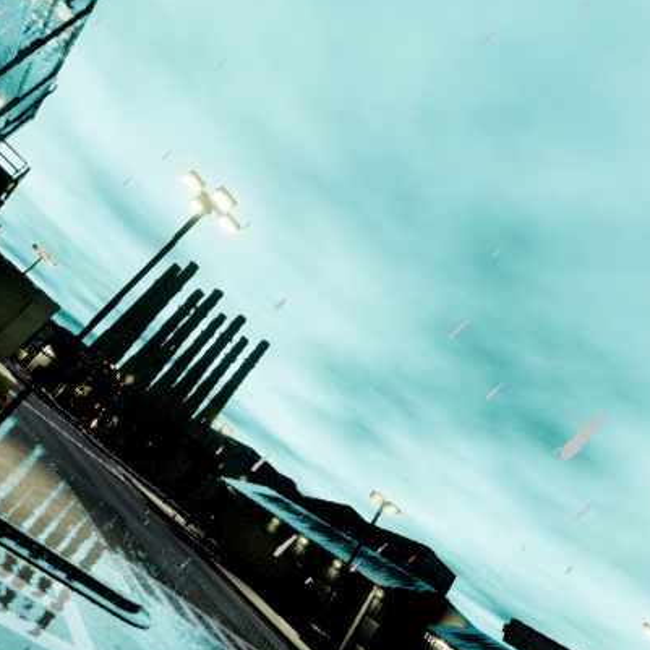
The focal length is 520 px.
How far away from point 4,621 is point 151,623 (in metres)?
6.10

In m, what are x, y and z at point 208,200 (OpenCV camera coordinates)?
(-3.89, -4.10, 16.49)

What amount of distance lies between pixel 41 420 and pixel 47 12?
30.0 metres

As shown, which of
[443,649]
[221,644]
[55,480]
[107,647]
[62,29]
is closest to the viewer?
[107,647]

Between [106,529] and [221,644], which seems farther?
[106,529]

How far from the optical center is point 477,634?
135ft

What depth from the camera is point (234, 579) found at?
35.1m

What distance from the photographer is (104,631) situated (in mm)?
9384

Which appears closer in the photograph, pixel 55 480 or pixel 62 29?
pixel 55 480

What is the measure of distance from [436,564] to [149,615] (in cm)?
3669

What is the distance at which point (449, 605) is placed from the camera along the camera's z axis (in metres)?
40.5

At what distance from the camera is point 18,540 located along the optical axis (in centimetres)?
968

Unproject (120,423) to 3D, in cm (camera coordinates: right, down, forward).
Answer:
(-3134, 1487, 7667)

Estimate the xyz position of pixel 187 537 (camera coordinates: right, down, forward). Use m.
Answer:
(-10.31, 15.47, 37.83)

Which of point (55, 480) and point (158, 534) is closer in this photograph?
point (55, 480)

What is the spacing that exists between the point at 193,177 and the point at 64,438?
31.2m

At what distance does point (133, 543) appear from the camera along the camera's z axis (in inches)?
789

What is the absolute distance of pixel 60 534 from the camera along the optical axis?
1183 cm

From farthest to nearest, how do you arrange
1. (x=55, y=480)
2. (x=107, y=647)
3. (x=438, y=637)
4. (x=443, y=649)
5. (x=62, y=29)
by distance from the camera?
(x=443, y=649) > (x=438, y=637) > (x=62, y=29) > (x=55, y=480) > (x=107, y=647)

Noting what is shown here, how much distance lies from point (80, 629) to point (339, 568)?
40.9 meters

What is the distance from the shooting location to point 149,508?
40.1 m

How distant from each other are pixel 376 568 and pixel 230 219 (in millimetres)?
32561

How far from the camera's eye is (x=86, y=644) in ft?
27.2
